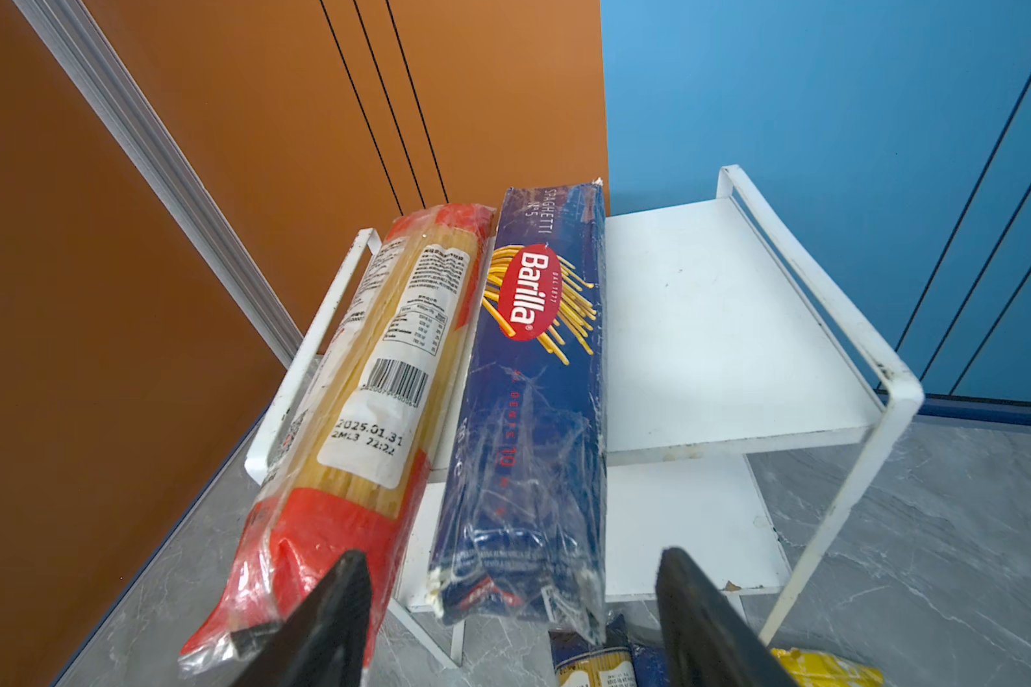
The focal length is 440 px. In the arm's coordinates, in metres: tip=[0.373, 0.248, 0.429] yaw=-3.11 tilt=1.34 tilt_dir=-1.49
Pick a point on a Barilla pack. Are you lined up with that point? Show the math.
Barilla pack: at (532, 429)
Where the gripper would land if it went straight down: below the picture
Error right in the picture ~ -0.001 m
Error up in the picture ~ 0.062 m
Picture right, in the arm's axes = (cos(yaw), sin(yaw)) = (cos(-3.11), sin(-3.11)) = (-1.000, -0.032)
Picture up, in the arm's axes = (-sin(yaw), cos(yaw)) = (0.032, -1.000)
Move = error right * picture right + error up * picture up = -0.001 * (-1.000, -0.032) + 0.062 * (0.032, -1.000) = (0.003, -0.062) m
New position = tip + move = (0.373, 0.248) + (0.003, -0.062) = (0.376, 0.186) m
Distance to move = sqrt(0.003**2 + (-0.062)**2) = 0.062 m
Lined up (within 0.02 m)? 0.062 >= 0.02, so no
